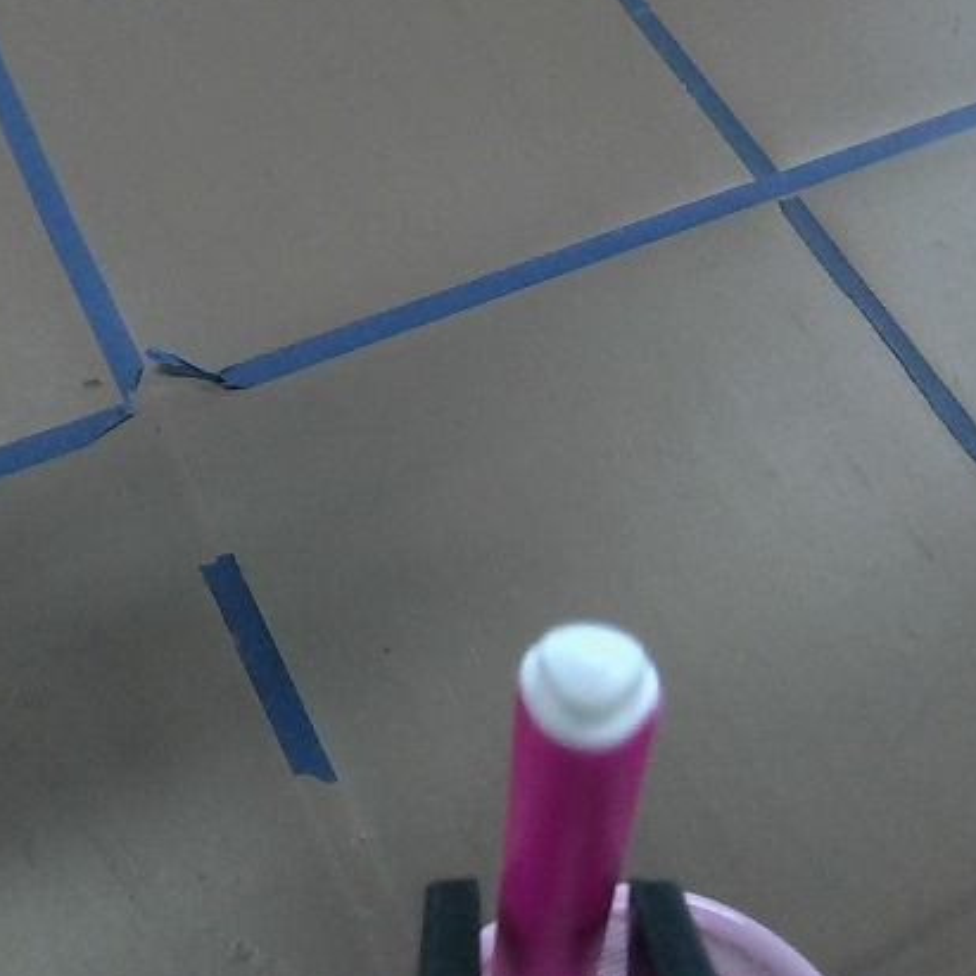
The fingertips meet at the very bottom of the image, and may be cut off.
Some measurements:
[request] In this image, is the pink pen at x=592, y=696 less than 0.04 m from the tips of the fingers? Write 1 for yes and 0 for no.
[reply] 0
